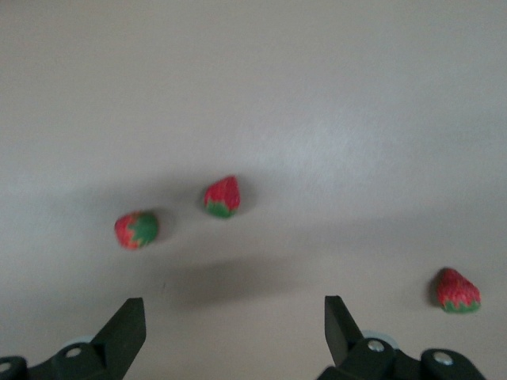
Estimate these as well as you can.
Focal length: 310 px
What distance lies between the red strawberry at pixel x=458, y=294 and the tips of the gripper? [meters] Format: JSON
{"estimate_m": 0.202}

